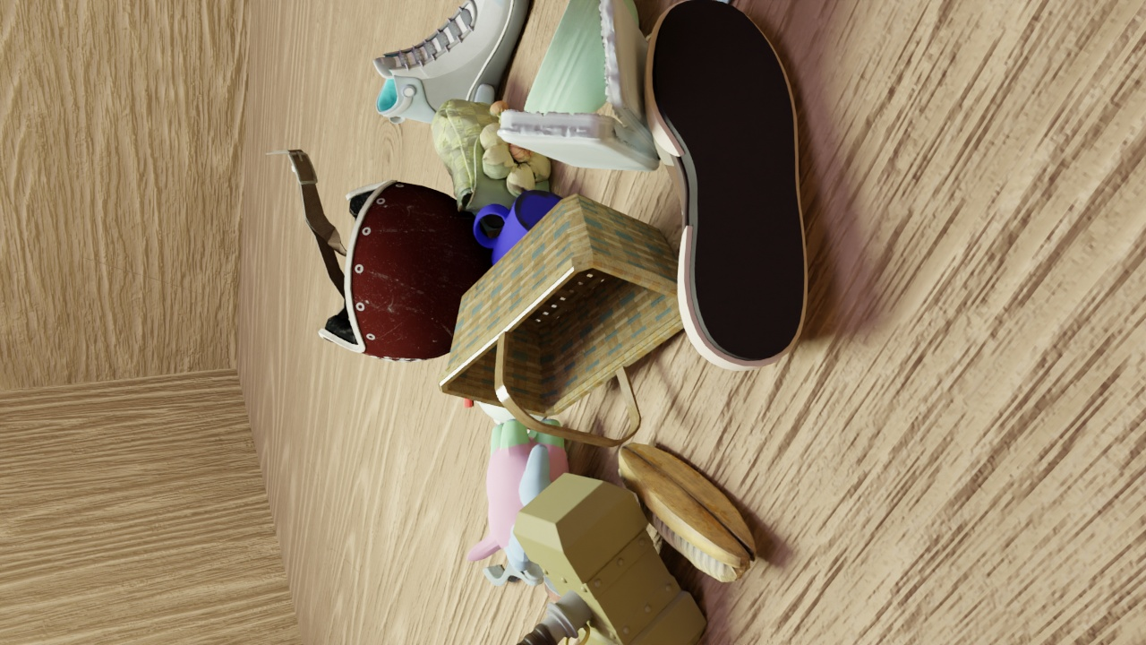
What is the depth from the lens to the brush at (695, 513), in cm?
75.0
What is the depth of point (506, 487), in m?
0.88
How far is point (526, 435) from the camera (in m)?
1.04
